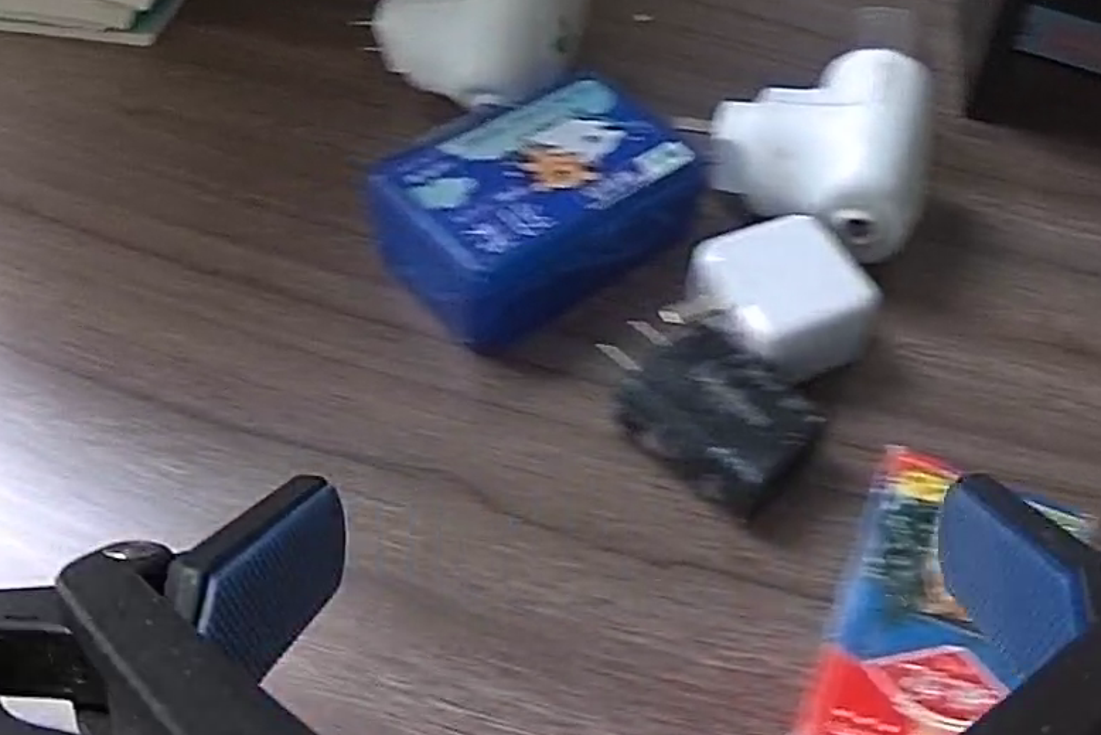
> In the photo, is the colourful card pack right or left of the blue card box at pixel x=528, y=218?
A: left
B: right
B
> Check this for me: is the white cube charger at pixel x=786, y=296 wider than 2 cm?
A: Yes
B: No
A
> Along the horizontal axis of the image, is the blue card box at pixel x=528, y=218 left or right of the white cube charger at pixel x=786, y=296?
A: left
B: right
A
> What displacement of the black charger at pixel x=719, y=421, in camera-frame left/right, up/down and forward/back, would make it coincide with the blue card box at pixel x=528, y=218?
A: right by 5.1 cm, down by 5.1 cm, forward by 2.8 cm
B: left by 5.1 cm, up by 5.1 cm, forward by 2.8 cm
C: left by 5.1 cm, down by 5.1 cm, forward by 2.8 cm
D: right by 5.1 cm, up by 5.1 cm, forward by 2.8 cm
B
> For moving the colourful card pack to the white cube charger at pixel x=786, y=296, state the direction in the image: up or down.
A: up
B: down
A
